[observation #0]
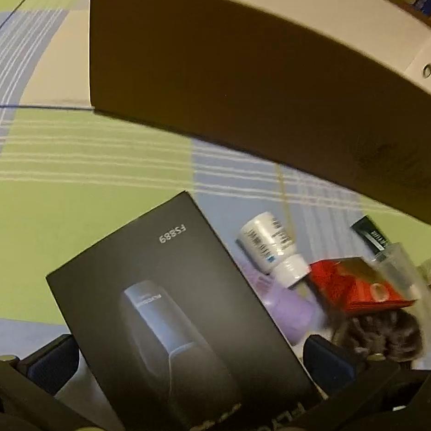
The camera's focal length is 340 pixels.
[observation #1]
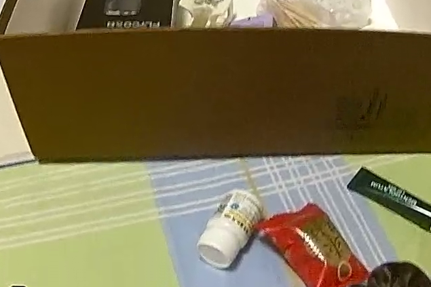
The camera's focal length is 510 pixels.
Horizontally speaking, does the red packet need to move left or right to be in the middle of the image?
Left.
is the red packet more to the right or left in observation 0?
Right.
